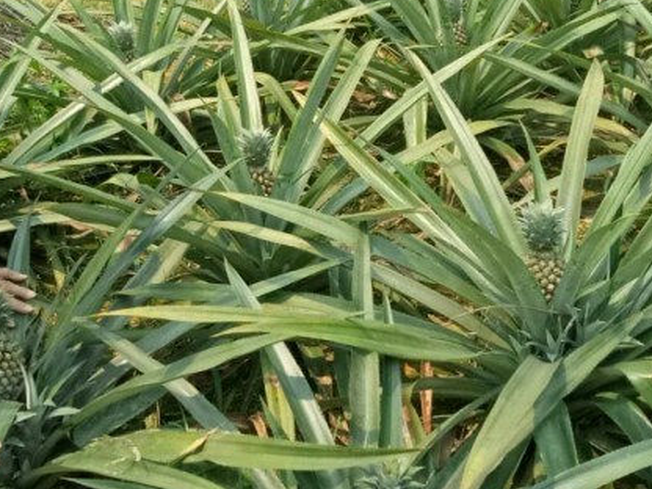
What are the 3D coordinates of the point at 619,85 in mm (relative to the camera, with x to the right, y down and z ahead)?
(882, -478, 3302)

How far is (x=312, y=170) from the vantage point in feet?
9.64

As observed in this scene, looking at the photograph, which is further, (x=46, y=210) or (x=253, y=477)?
(x=46, y=210)

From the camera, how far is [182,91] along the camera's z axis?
3480 millimetres

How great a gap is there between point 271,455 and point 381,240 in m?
0.81

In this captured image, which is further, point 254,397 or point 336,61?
point 336,61

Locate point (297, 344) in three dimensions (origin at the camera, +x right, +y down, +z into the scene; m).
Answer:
(-0.07, 0.23, 2.50)

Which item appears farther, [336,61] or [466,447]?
[336,61]

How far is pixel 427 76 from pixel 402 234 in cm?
39

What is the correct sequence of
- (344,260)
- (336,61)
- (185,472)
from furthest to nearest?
(336,61) > (344,260) > (185,472)

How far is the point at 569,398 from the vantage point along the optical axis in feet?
7.59

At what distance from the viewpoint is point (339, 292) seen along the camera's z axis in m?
2.54

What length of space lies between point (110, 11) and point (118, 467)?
8.34 ft

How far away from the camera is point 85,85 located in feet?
9.63

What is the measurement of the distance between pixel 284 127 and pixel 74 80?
2.24ft

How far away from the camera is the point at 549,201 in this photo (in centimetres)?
230

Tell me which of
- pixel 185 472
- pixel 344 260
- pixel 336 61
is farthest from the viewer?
pixel 336 61

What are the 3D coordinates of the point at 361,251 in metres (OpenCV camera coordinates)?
(0.07, 0.01, 2.31)

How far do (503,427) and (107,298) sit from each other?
38.7 inches

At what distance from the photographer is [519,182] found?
3187 millimetres

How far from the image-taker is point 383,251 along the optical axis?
2474 mm

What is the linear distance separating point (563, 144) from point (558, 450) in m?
1.42

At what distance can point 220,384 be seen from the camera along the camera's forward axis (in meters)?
2.58
